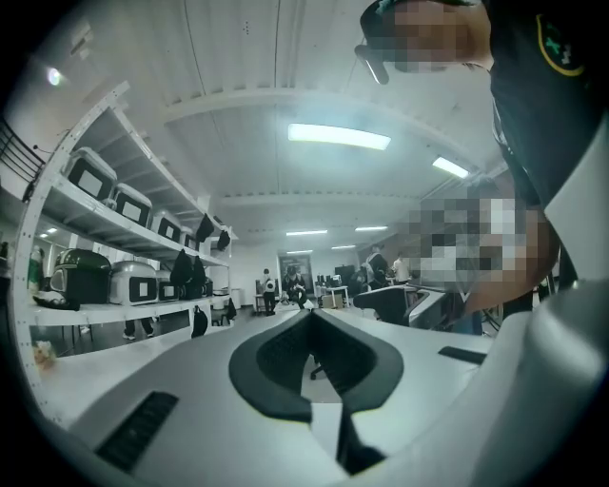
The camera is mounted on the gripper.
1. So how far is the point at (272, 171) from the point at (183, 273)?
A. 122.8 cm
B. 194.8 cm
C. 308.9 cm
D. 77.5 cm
B
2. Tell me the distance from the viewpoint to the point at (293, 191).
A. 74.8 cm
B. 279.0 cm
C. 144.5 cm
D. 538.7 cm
B
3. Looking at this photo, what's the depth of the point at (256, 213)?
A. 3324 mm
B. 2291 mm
A
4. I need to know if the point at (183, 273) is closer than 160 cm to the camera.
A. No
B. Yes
B
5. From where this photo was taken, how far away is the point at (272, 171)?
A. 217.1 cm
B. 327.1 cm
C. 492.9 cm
A
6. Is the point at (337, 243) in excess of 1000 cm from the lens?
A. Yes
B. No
B
